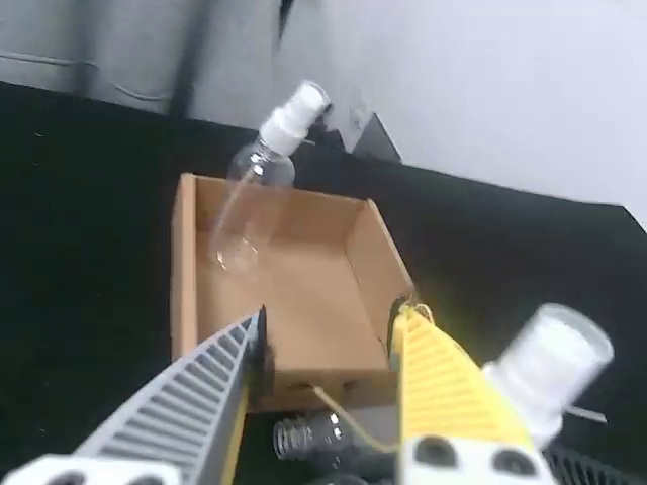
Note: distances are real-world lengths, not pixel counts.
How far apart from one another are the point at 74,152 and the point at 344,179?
0.843 ft

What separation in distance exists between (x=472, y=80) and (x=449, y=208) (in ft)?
2.152

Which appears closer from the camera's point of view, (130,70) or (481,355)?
(481,355)

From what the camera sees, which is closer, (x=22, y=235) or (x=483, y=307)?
(x=22, y=235)

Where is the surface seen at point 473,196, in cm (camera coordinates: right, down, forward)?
(20.1, -5.0, 57.3)

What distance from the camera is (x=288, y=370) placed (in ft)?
0.802

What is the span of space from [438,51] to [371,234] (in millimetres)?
938

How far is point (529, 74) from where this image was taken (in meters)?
0.931

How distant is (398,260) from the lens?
1.108 feet

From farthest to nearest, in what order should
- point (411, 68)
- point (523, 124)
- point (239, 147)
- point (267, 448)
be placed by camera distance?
1. point (411, 68)
2. point (523, 124)
3. point (239, 147)
4. point (267, 448)

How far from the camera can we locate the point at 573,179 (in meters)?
0.847

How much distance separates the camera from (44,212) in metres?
0.322

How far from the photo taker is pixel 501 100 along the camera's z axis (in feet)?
3.236

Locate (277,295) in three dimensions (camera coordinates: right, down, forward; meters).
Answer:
(-0.026, 0.044, 0.343)

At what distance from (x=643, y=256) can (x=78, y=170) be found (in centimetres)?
68.7

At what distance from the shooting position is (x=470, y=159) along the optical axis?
1.056 meters

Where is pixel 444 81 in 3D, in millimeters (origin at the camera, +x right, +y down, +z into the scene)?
(324, -381, 1132)

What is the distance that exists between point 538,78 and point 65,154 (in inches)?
34.64

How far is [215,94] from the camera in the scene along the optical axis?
0.652 meters

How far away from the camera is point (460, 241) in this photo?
19.10 inches

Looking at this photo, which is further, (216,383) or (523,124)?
(523,124)

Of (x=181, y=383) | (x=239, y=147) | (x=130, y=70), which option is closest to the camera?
(x=181, y=383)
